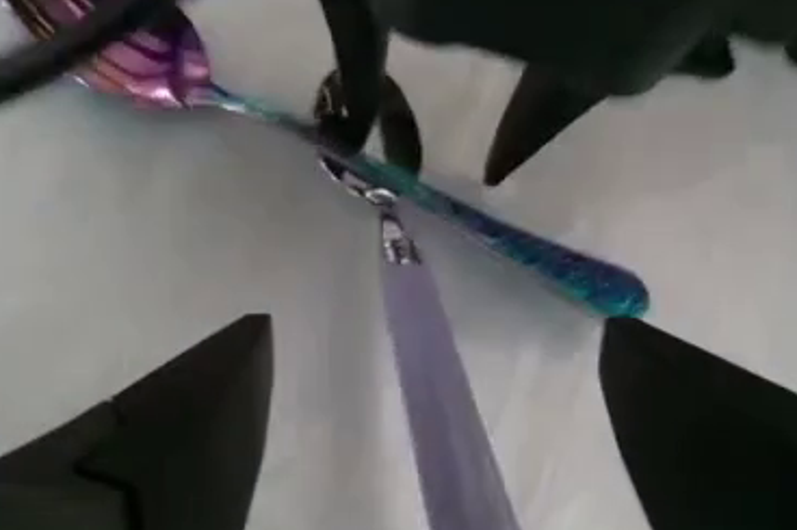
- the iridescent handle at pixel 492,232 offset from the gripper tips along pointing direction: 9.8 centimetres.
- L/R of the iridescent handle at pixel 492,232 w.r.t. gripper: Right.
